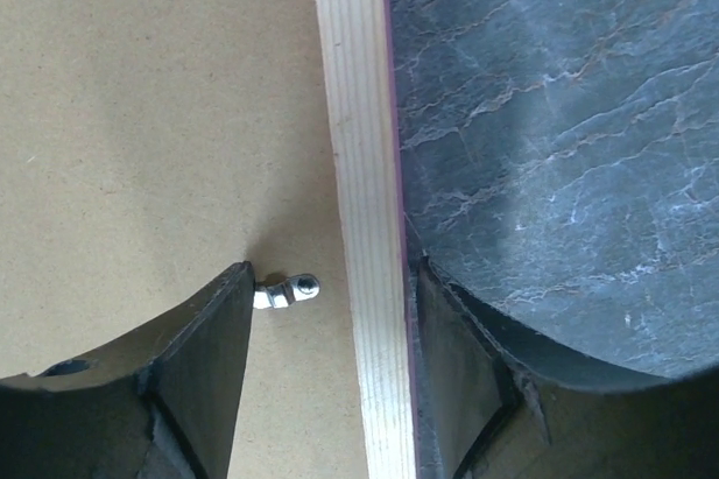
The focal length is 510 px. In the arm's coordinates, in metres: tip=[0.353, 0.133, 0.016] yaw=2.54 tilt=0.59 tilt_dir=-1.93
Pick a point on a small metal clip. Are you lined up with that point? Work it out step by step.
Small metal clip: pixel (275, 296)
Where the gripper would land: (338, 264)
Error right in the picture ≈ -0.019 m
Error up in the picture ≈ -0.011 m
Picture right, in the arm's axes = (cos(yaw), sin(yaw)) = (cos(2.54), sin(2.54)) = (-0.824, 0.566)
Picture up, in the arm's axes = (-sin(yaw), cos(yaw)) = (-0.566, -0.824)
Move = error right × picture right + error up × picture up = -0.019 × (-0.824, 0.566) + (-0.011) × (-0.566, -0.824) = (0.022, -0.002) m
Goal = tip + move = (0.353, 0.133) + (0.022, -0.002) = (0.375, 0.131) m
Distance to move = √(0.022² + (-0.002)²) = 0.022 m
Lined up (within 0.02 m)? 0.022 ≥ 0.02, so no
